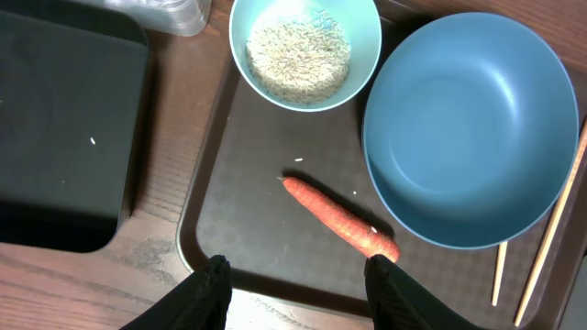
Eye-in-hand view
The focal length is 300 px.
The carrot at (370, 241) doesn't move. Which way, right or left, does the blue dish at (471, 123) need to travel in the image to reach it?

Left

Regarding the picture, is the brown serving tray at (245, 223) down or up from the rice at (298, 49)?

Down

Going by the photo, to move the brown serving tray at (245, 223) to where the blue dish at (471, 123) is, would you go right or left?

Right

What should the robot do to move the carrot at (370, 241) to where the rice at (298, 49) is? Give the distances along the camera's left/right, up/down and forward/back.

Left 0.065 metres / up 0.170 metres / back 0.008 metres

